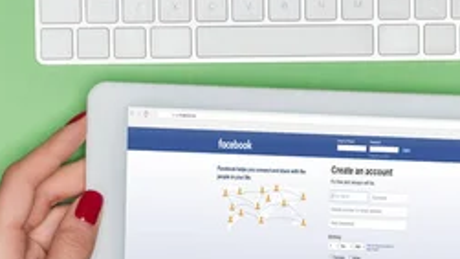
1. Need the keyboard key at x=286, y=41's length. Measure in m. No need to be exact.
0.09 meters
2. What depth would a depth sensor at the camera report for the white digital tablet at x=317, y=252? Measure in m. No need to be exact.
0.62 meters
